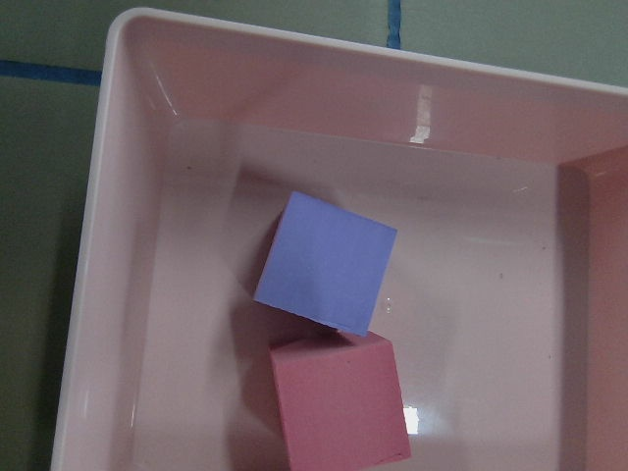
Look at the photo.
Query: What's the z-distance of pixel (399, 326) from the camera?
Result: ~12.0 in.
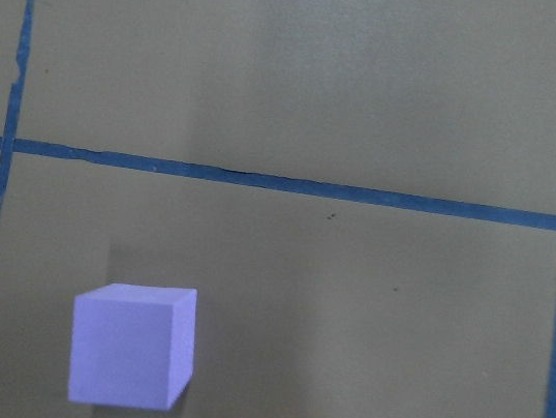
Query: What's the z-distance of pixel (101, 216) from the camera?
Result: ~13.5 in.
